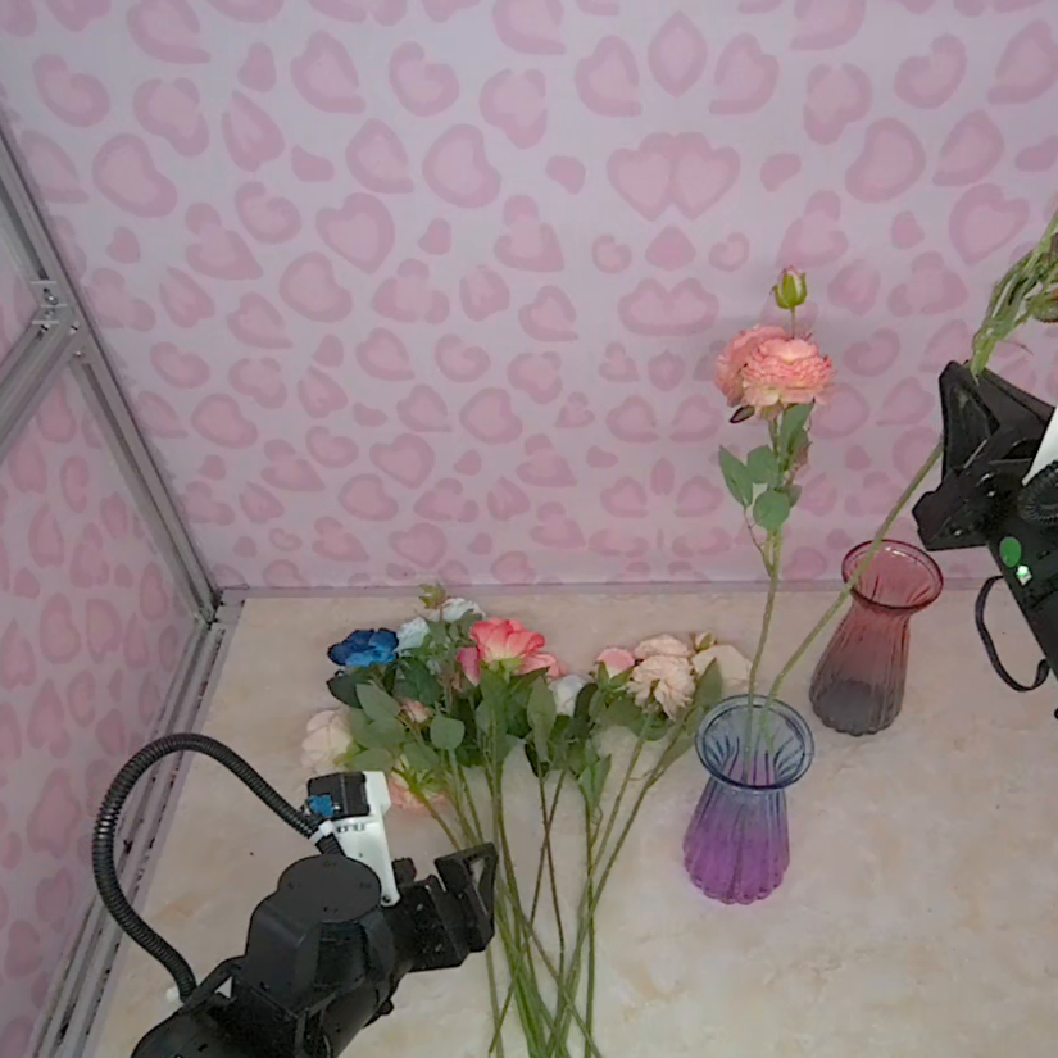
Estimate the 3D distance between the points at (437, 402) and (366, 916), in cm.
69.6
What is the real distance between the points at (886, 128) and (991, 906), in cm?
73.8
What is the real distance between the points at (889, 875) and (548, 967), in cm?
35.7
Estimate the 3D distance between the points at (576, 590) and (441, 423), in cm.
27.8
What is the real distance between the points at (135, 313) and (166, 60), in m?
0.25
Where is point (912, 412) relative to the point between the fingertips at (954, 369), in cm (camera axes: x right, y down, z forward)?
-2.2, 2.3, 0.5
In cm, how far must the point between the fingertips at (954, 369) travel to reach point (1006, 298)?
5.2
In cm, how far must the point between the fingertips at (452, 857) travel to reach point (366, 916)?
21.3
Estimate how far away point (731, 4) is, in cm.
79.0
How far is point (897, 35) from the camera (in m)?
0.81
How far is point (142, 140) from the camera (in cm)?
85.7
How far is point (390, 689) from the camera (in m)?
1.04
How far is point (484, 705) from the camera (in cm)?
104.7
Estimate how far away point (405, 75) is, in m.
0.83
